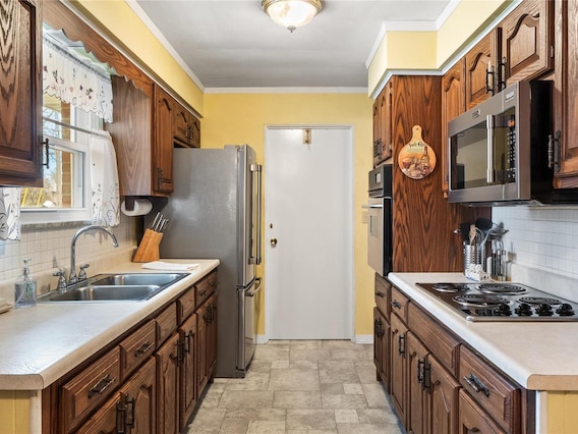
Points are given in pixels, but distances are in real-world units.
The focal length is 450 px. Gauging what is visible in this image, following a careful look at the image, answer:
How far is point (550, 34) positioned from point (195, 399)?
2517 mm

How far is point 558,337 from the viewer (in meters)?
1.35

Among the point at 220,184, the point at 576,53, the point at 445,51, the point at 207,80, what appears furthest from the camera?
the point at 207,80

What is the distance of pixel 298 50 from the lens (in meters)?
3.22

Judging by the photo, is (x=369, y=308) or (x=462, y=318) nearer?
(x=462, y=318)

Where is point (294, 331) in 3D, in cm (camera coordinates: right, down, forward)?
(5, 110, 432)

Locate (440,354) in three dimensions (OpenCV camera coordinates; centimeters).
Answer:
(60, 54, 176)

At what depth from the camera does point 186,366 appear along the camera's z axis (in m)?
2.46

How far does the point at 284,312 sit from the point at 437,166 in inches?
86.6

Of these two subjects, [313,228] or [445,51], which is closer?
[445,51]

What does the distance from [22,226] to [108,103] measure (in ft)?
3.47

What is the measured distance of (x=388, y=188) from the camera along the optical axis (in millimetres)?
2795

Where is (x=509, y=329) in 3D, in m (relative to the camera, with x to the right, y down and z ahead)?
(0.71, 0.36, 1.45)

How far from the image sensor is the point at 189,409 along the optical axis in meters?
2.54

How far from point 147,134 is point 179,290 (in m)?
1.15

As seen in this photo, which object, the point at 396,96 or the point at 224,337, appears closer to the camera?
the point at 396,96

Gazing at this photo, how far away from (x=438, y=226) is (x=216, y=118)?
240 centimetres

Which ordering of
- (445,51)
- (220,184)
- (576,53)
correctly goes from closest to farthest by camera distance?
(576,53)
(445,51)
(220,184)

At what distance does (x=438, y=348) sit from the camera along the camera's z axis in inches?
70.5

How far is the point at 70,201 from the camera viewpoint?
2.60m

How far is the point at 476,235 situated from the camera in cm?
254

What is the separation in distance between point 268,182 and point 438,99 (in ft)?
6.25

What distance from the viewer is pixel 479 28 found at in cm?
213
